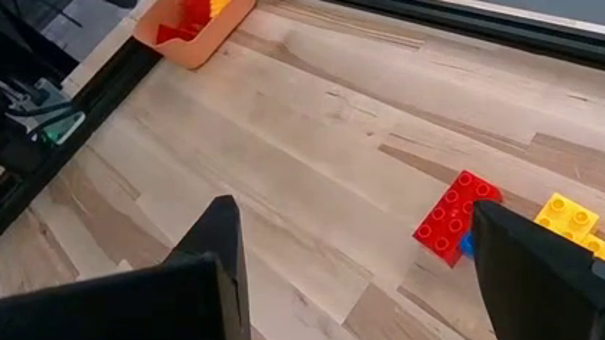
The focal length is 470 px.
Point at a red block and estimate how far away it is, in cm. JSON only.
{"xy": [446, 224], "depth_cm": 33.2}
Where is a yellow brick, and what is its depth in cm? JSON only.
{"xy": [564, 215], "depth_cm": 30.2}
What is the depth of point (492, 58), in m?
0.42
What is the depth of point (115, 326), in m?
0.05
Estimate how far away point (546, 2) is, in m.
1.58
